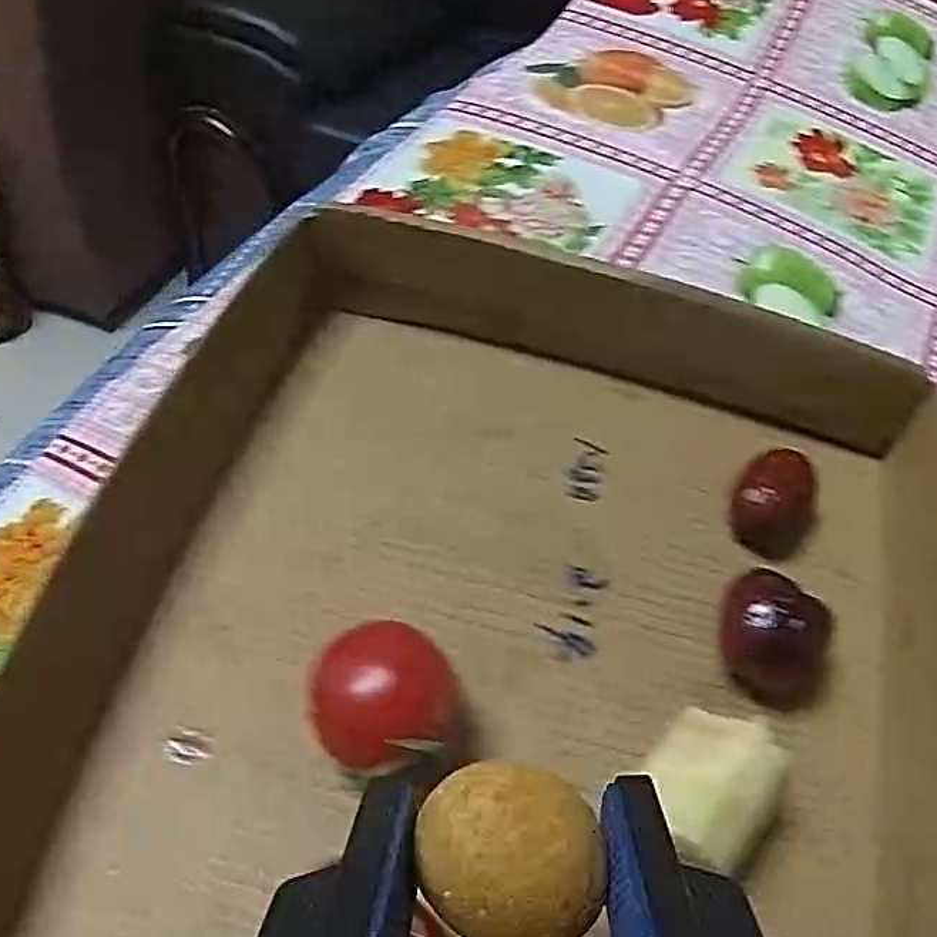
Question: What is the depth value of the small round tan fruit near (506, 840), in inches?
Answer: Around 4.3 in.

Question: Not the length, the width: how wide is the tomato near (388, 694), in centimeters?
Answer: I'd estimate 3.1 cm.

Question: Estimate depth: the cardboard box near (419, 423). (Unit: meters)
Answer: I'd say 0.252 m.

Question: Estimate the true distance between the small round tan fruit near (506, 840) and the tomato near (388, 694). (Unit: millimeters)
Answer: That's roughly 70 mm.

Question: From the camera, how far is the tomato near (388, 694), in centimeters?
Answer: 17.4 cm from the camera.

